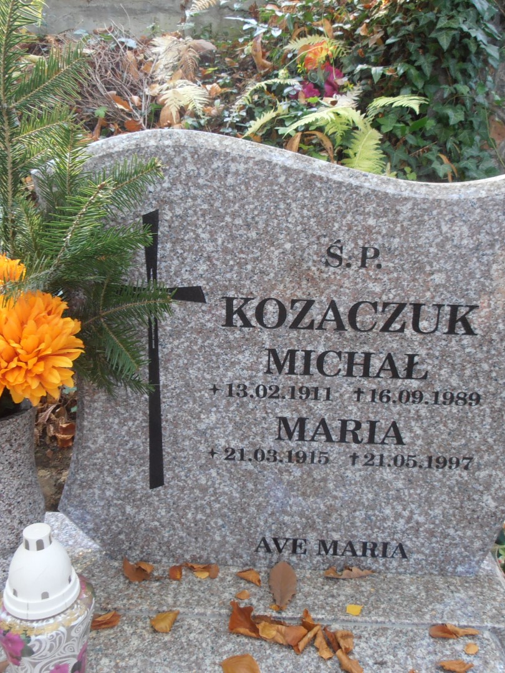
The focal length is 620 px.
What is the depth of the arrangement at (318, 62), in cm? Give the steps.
Edge pixels: (324, 38), (324, 96)
Real span ≈ 16.4 cm
Apparent span = 96 − 38 = 58 px
Distance from the camera = focal length × real span / apparent span = 620 × 16.4 / 58 = 175.3 cm
